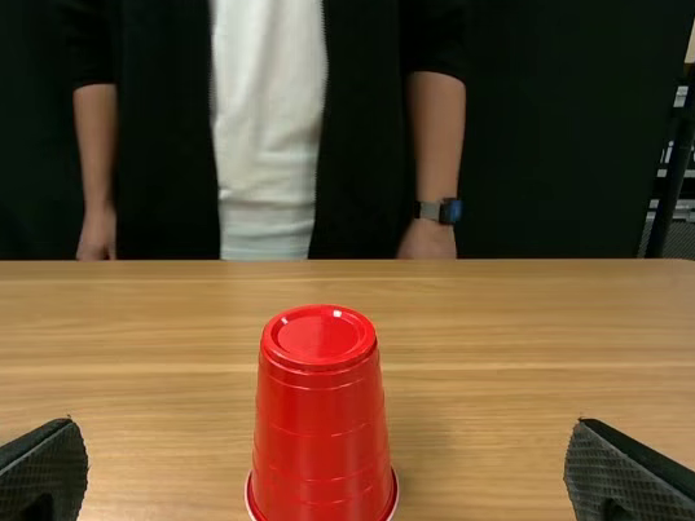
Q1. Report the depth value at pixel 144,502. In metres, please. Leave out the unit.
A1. 0.302

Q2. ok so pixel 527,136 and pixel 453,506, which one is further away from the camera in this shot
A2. pixel 527,136

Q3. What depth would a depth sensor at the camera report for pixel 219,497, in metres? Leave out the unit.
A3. 0.307

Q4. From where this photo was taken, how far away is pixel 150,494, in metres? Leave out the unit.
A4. 0.307

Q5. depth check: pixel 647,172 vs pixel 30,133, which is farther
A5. pixel 647,172

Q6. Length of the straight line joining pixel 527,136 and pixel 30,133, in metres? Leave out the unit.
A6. 0.798

